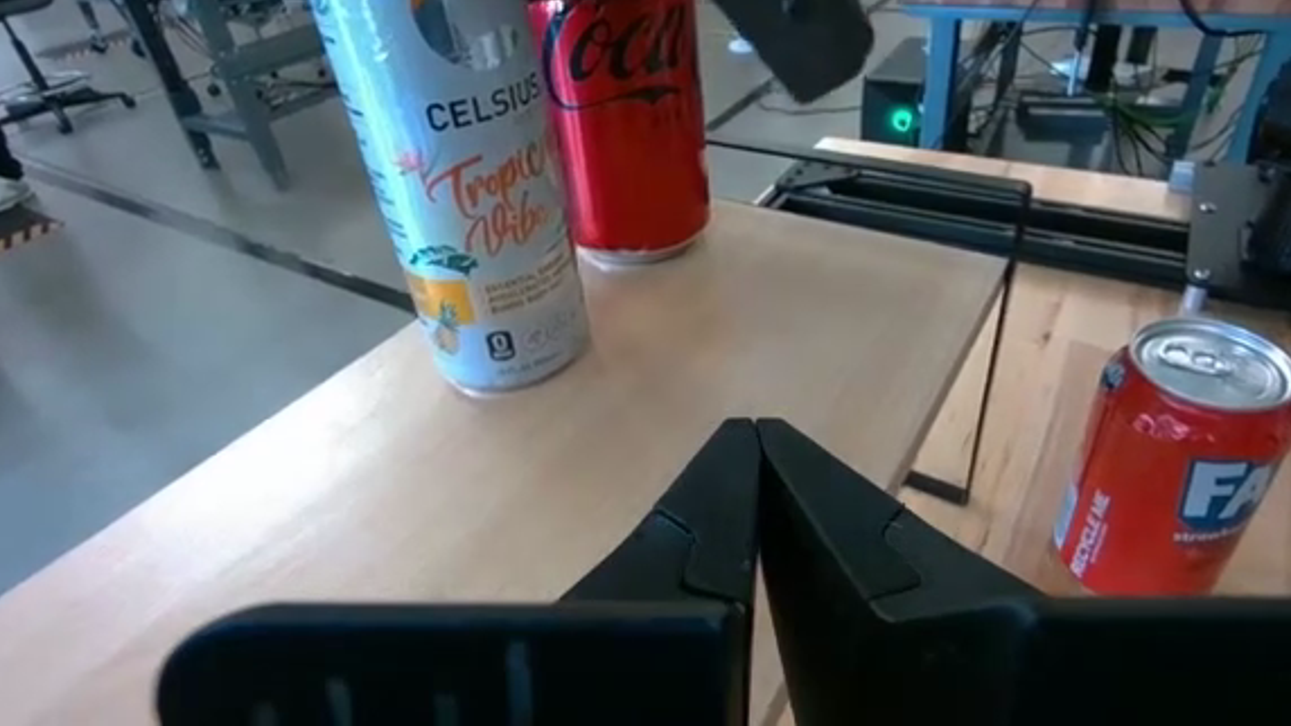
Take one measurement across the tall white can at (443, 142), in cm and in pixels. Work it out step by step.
Real size ~ 5.4 cm
Opposite edges: (364, 159), (548, 120)
Size in the image = sqrt((548 - 364)**2 + (159 - 120)**2) = 188 px
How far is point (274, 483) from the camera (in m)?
0.228
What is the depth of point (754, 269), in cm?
30.7
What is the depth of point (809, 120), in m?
3.152
